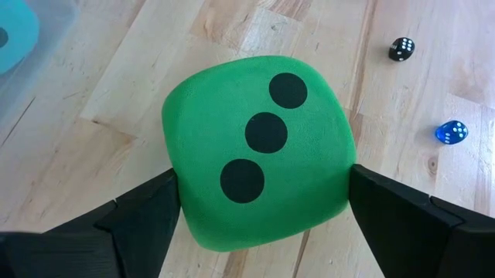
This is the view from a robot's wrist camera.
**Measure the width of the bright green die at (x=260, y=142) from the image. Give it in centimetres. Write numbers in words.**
Seven centimetres

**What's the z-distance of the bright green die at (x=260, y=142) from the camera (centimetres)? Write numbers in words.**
Ten centimetres

